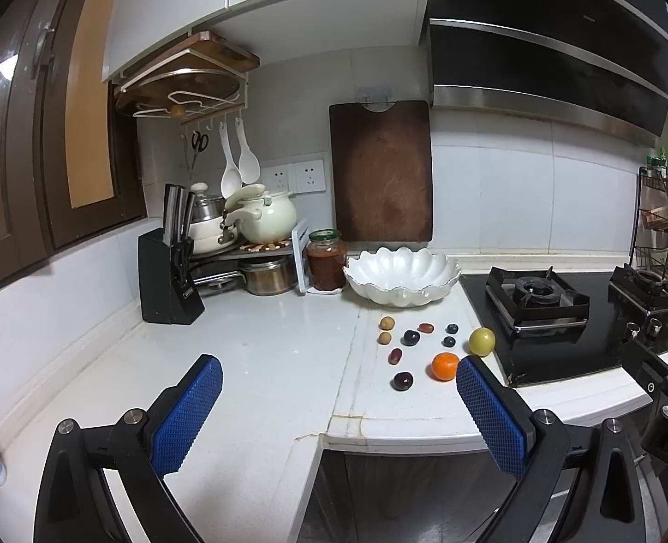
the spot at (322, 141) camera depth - 0.738 m.
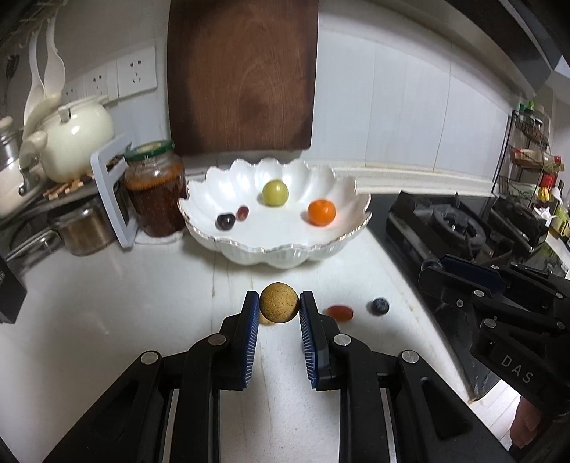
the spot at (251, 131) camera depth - 0.385 m.
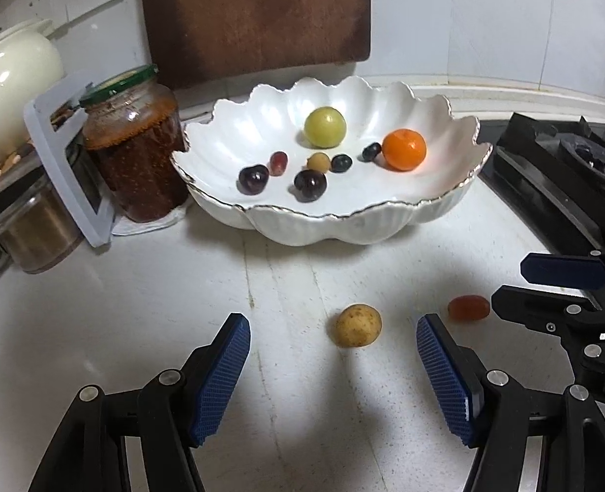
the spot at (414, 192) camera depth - 0.262 m.
